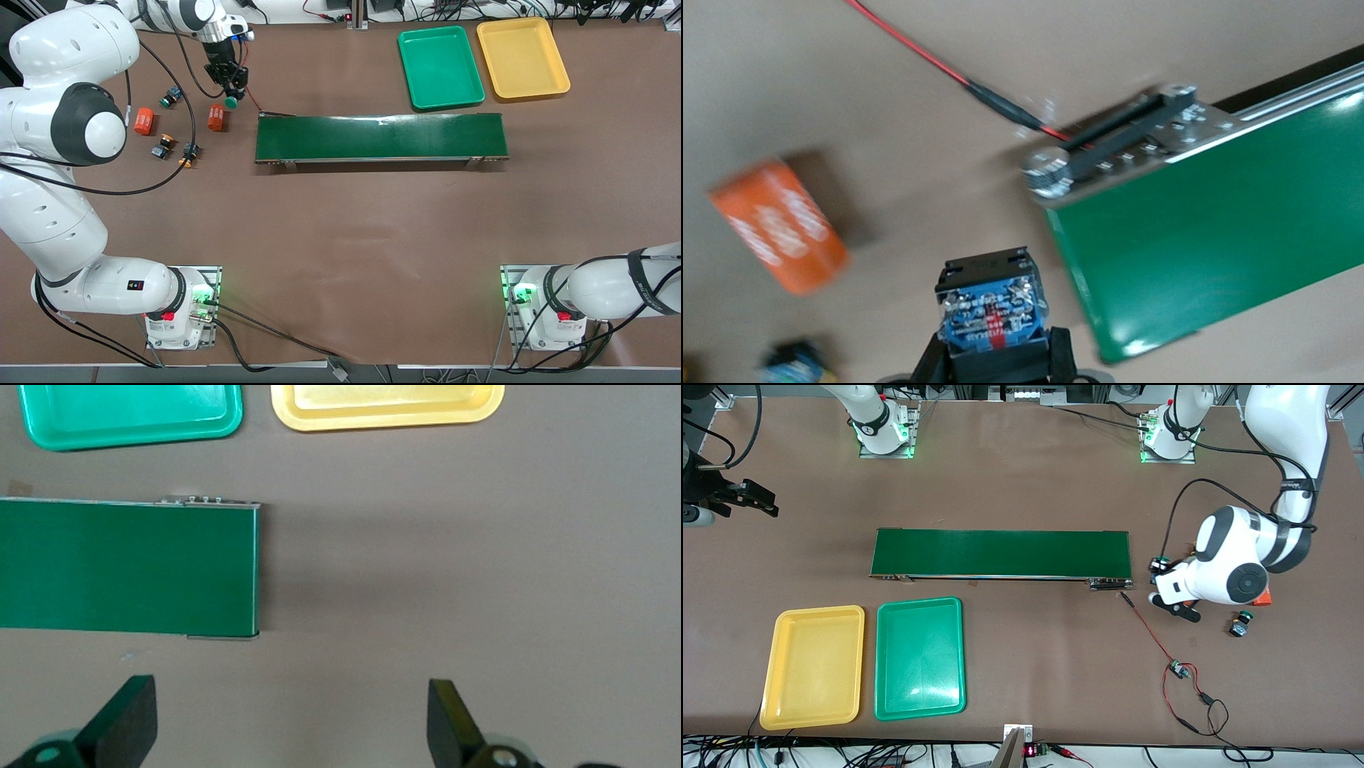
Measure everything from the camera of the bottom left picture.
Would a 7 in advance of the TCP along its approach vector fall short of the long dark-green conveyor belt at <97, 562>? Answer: yes
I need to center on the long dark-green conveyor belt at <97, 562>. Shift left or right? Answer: The answer is left.
